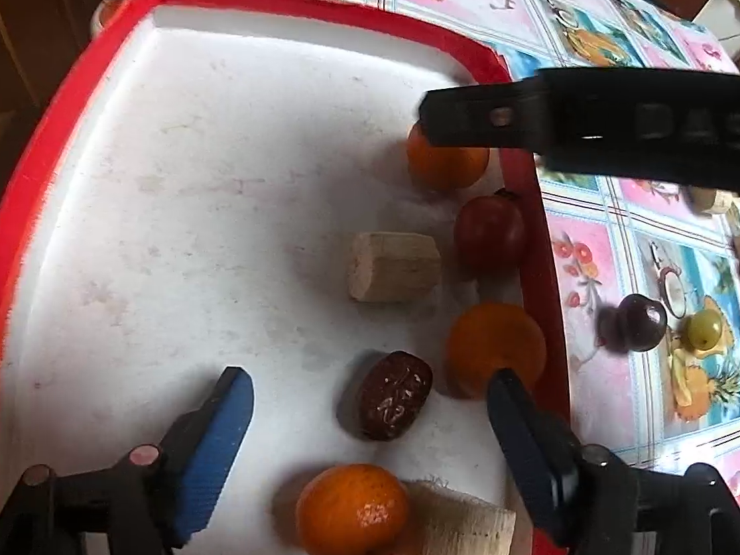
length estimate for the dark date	30 millimetres.
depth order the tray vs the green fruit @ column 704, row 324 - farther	The green fruit.
